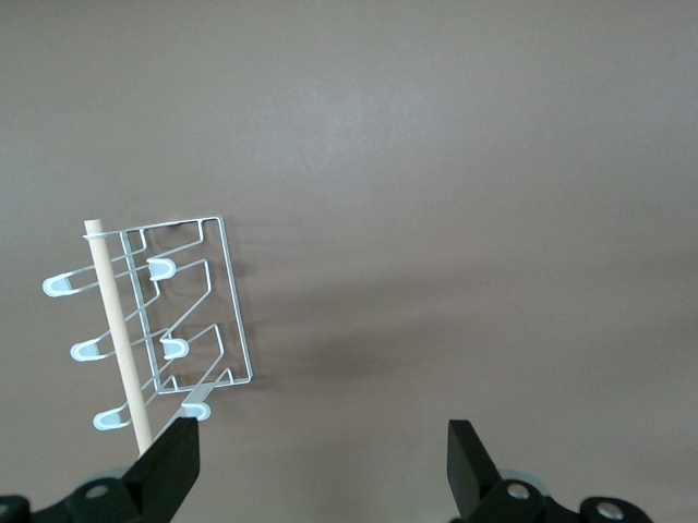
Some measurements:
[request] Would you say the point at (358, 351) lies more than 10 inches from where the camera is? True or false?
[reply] True.
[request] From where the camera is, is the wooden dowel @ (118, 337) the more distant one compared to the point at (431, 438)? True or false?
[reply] False.
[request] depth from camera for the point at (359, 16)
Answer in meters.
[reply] 0.498
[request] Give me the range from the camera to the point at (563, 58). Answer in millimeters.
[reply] 506
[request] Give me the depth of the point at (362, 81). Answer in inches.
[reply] 20.1
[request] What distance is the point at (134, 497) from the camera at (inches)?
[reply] 4.5
